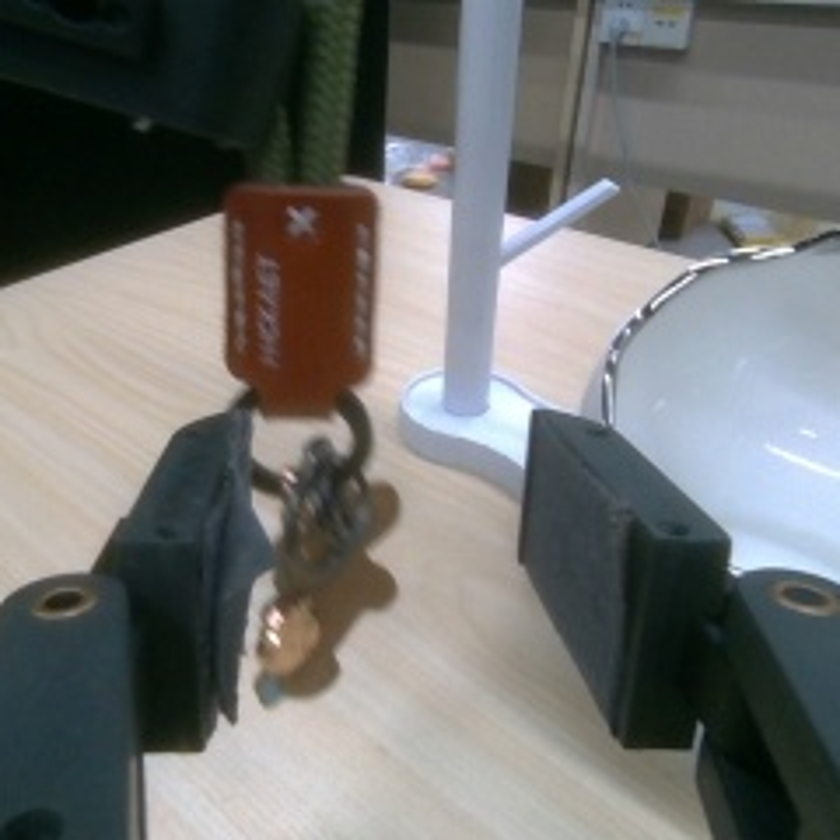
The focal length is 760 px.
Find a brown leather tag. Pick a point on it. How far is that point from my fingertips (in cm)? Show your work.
Where the fingertips would meet: pixel (380, 464), depth ≈ 11.2 cm
Brown leather tag: pixel (299, 299), depth ≈ 11.7 cm
Forward = object depth - fingertip depth = 11.7 - 11.2 = 0.5 cm
Right of the fingertips ≈ -1.2 cm
Down from the fingertips ≈ -2.5 cm
Total distance = sqrt(forward^2 + right^2 + down^2) = sqrt(0.5^2 + (-1.2)^2 + (-2.5)^2) = 2.8 cm
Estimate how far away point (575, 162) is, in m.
1.729
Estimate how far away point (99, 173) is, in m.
0.664
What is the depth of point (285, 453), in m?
0.336
